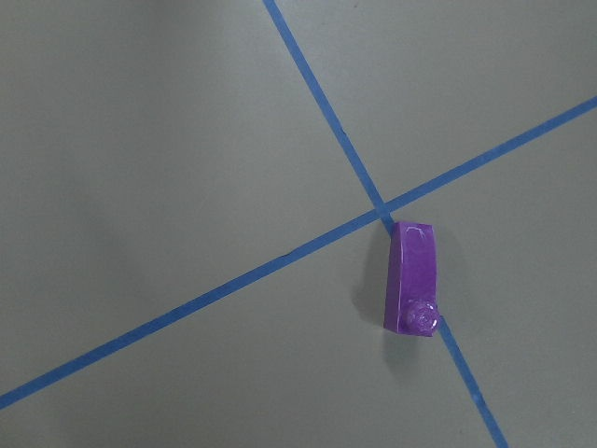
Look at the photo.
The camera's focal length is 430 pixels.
The z-distance from the camera to the surface at x=232, y=261 is 38.3 cm.
The camera sees the surface at x=76, y=259 at a depth of 37.2 cm.
By my estimate, the surface at x=522, y=316 is 39.9 cm from the camera.
